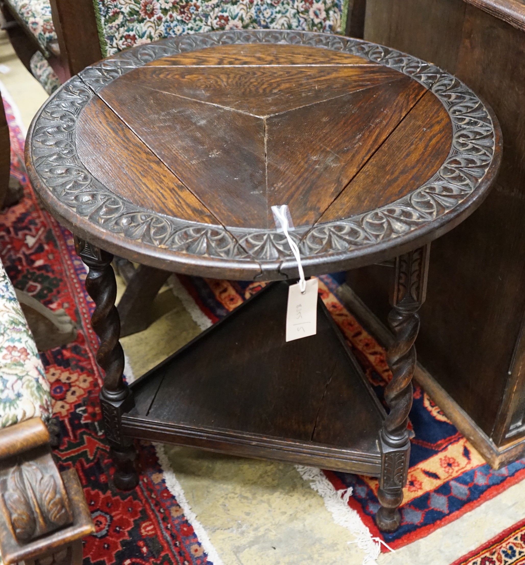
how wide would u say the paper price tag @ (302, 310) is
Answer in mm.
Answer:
36mm
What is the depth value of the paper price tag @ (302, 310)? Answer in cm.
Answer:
116.0cm
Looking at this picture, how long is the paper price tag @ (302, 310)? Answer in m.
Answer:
0.071m
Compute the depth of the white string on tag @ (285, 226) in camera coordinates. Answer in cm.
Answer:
112.0cm
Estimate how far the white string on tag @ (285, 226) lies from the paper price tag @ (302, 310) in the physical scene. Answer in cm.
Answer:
10.8cm
